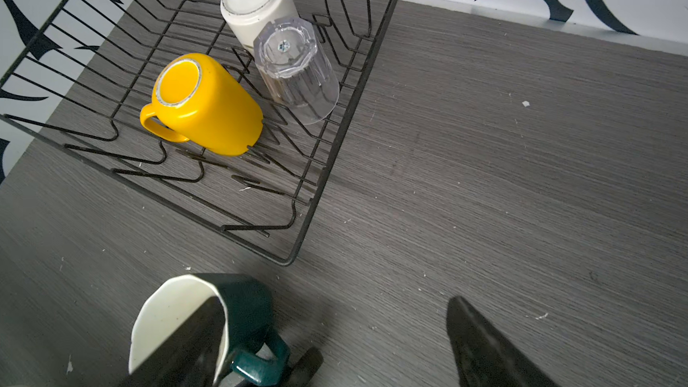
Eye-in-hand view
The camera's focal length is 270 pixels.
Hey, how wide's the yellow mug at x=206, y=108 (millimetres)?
around 75 mm
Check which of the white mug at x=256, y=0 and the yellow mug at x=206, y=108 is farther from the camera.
the white mug
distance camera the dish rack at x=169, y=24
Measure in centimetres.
around 47.4 cm
